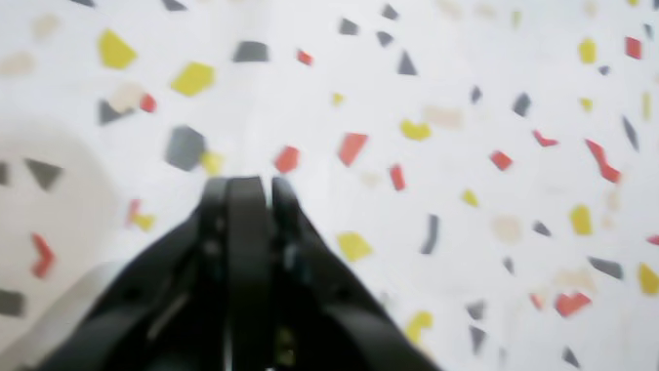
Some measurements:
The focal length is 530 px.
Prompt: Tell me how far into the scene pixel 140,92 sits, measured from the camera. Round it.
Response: ~6 inches

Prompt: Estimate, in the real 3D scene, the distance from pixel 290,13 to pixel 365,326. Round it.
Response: ~5 inches

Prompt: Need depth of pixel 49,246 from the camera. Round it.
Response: ~5 inches

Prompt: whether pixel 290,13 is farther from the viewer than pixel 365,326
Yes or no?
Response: yes

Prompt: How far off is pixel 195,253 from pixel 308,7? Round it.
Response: ~5 inches

